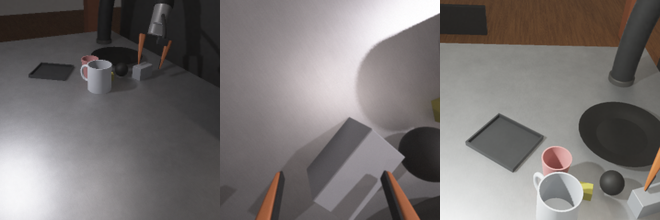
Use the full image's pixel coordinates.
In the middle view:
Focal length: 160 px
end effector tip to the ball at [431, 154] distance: 94 mm
